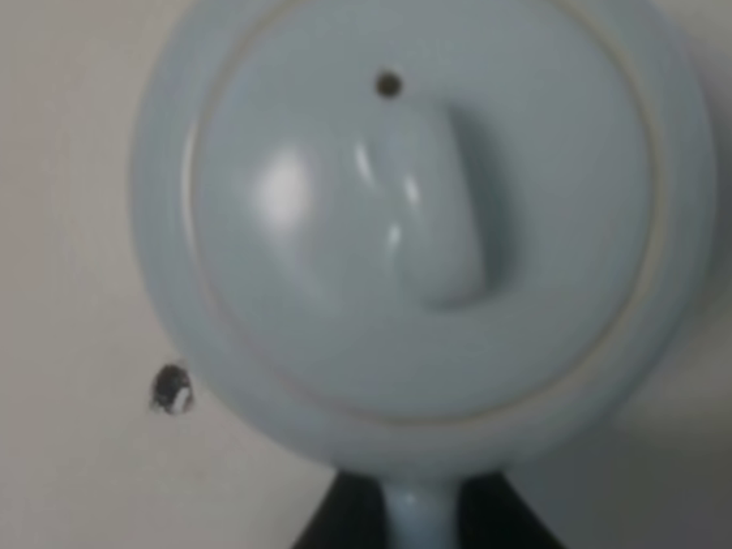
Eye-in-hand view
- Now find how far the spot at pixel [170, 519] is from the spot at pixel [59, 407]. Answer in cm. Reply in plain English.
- The distance separating the spot at pixel [59, 407] and the spot at pixel [170, 519] is roughly 3 centimetres.
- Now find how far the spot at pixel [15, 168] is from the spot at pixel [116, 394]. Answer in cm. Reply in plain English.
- The distance separating the spot at pixel [116, 394] and the spot at pixel [15, 168] is roughly 5 centimetres.
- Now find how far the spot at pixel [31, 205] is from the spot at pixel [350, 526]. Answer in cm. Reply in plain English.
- The distance separating the spot at pixel [350, 526] and the spot at pixel [31, 205] is roughly 11 centimetres.
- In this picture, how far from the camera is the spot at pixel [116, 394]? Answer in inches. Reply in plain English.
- The z-distance from the camera to the spot at pixel [116, 394] is 7 inches.
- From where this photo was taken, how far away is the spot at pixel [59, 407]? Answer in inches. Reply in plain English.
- The camera sees the spot at pixel [59, 407] at a depth of 7 inches.
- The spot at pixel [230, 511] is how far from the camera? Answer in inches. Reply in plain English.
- The range from the camera to the spot at pixel [230, 511] is 7 inches.
